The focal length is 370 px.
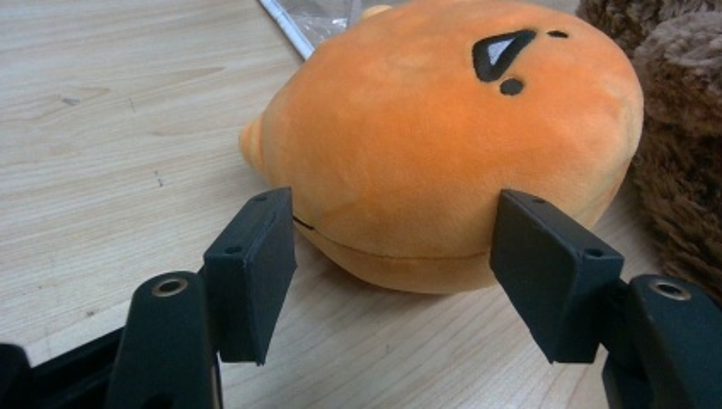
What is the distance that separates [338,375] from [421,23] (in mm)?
140

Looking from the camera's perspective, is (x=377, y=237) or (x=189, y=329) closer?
(x=189, y=329)

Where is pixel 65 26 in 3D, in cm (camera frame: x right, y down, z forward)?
(-21.3, -12.9, 26.5)

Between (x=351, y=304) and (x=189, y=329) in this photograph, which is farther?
(x=351, y=304)

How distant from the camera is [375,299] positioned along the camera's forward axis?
0.553ft

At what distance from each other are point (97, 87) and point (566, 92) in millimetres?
260

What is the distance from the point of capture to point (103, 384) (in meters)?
0.06

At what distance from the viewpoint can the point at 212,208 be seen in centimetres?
18.7

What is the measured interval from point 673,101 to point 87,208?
29.3 cm

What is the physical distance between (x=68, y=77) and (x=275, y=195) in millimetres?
223

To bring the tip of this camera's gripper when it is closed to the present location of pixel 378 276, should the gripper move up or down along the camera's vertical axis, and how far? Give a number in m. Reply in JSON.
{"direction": "down", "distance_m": 0.018}

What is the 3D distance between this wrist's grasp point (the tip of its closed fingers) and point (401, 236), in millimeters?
8

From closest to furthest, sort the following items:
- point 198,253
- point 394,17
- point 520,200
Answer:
point 520,200 < point 394,17 < point 198,253

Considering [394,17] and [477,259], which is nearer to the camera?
[477,259]

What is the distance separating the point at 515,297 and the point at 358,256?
0.163ft

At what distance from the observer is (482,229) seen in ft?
0.34

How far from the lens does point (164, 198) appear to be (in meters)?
0.19

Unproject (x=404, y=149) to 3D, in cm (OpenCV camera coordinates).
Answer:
(1.2, -1.5, 10.1)

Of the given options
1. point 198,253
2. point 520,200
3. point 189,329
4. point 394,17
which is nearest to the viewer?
point 189,329

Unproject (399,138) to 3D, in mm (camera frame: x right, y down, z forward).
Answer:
(11, -18, 102)

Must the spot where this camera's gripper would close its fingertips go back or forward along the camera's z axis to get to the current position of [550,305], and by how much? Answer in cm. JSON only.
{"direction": "back", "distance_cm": 3.6}

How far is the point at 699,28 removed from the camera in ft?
0.57

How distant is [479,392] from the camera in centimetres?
15.0

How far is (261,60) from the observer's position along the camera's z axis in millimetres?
268

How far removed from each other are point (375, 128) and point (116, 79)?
0.710 feet

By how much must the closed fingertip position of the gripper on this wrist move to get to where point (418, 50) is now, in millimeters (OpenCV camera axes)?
(9, -58, 8)

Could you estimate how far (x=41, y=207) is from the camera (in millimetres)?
175
